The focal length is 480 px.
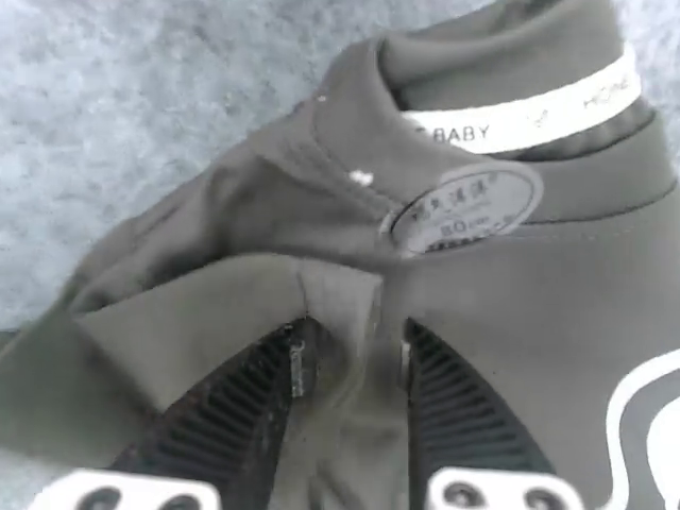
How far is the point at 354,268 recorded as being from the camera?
132 millimetres

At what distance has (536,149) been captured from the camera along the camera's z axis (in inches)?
4.84

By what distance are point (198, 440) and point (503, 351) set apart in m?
0.091

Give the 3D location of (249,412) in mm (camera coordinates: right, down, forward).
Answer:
(-17, 33, 97)

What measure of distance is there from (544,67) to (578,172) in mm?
28

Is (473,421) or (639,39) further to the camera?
(639,39)

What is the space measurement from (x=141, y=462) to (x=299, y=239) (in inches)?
2.66

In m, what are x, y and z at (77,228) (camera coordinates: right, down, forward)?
(-0.071, -0.006, 0.133)

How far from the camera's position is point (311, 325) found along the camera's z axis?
0.129 m

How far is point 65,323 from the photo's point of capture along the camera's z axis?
0.130 m

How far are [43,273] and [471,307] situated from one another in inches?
4.76

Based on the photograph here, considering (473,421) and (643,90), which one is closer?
(473,421)

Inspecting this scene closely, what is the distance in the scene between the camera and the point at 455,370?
0.354ft

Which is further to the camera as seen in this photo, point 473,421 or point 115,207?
point 115,207

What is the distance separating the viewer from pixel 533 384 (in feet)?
0.465

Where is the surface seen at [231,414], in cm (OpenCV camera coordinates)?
(-2.0, 3.2, 9.4)

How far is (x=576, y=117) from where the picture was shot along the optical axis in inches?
4.75

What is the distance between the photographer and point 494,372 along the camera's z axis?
0.141m

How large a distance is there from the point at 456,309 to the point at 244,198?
6.6 centimetres

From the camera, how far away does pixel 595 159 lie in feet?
0.406
